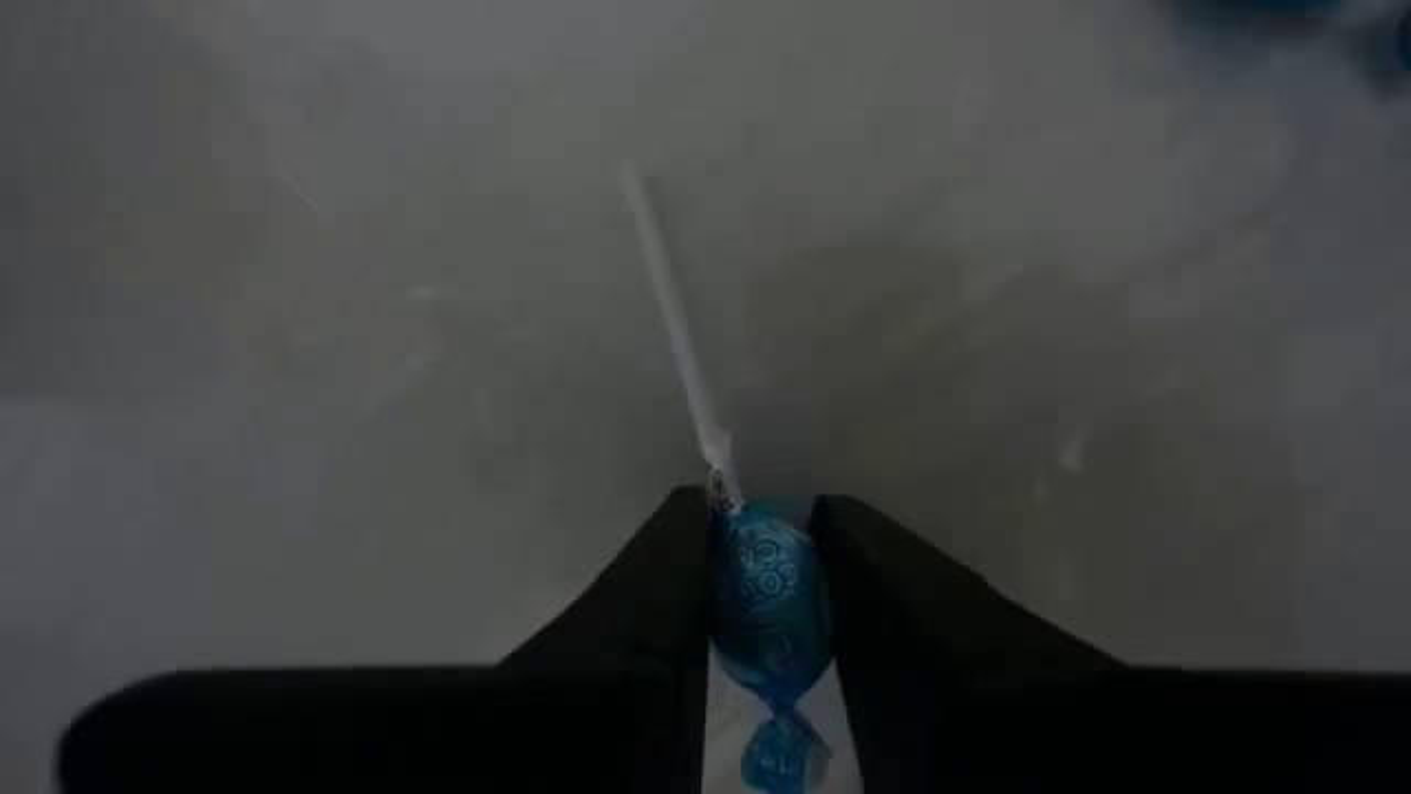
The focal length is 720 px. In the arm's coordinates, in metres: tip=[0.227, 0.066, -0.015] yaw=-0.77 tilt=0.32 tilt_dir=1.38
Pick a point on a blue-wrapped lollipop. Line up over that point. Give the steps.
Blue-wrapped lollipop: pixel (772, 629)
Spot straight below the gripper: (777, 529)
Error right in the picture ~ 0.001 m
Error up in the picture ~ -0.006 m
Picture right, in the arm's axes = (cos(yaw), sin(yaw)) = (cos(-0.77), sin(-0.77)) = (0.718, -0.696)
Picture up, in the arm's axes = (-sin(yaw), cos(yaw)) = (0.696, 0.718)
Move = error right * picture right + error up * picture up = 0.001 * (0.718, -0.696) + (-0.006) * (0.696, 0.718) = (-0.003, -0.005) m
New position = tip + move = (0.227, 0.066) + (-0.003, -0.005) = (0.224, 0.061) m
Length of the move = sqrt((-0.003)**2 + (-0.005)**2) = 0.006 m
Lined up to begin with (within 0.02 m)? 0.006 < 0.02, so yes
